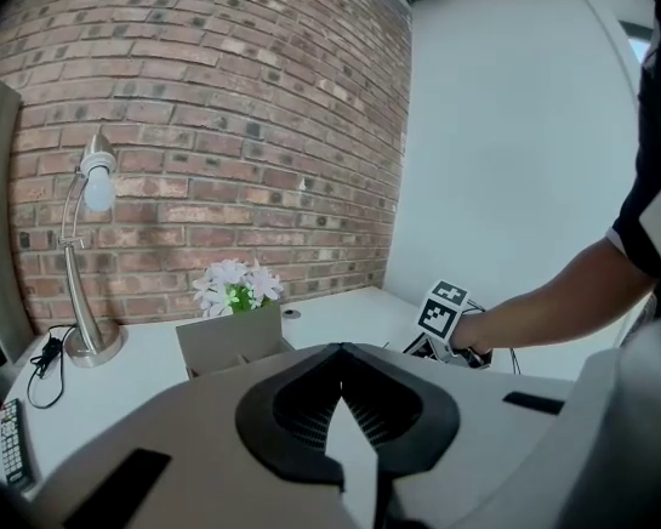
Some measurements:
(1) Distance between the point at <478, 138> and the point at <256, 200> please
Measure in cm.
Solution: 86.6
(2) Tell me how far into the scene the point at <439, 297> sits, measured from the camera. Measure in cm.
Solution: 26.2
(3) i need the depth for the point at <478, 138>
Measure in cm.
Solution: 51.8
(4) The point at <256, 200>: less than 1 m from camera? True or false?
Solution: True.
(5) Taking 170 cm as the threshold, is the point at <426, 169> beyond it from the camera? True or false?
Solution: False.
